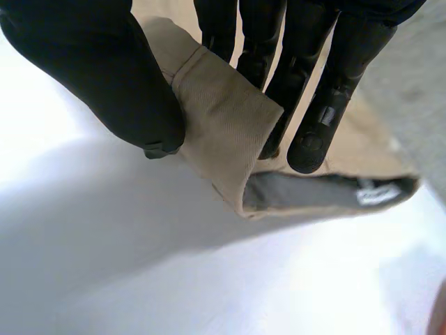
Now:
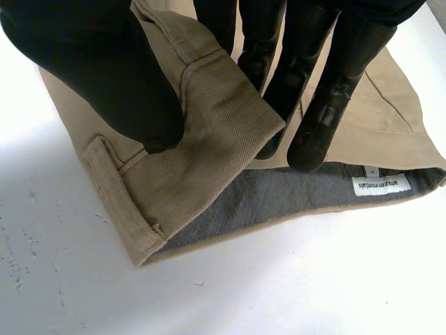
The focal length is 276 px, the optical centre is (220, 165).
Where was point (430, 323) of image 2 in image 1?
out of view
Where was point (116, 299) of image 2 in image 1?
out of view
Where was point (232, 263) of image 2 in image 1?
out of view
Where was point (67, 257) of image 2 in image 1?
out of view
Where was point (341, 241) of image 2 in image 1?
out of view
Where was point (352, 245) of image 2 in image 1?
out of view
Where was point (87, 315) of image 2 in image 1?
out of view
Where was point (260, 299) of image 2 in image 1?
out of view
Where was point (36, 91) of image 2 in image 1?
out of view
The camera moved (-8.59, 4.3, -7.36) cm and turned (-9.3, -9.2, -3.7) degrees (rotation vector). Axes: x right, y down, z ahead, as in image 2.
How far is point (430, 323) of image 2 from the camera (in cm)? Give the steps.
In image 1: out of view, so can't triangulate
Depth by eye ≈ 22.9 cm
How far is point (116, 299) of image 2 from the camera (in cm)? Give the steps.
In image 1: out of view, so can't triangulate
Depth by eye ≈ 13.8 cm
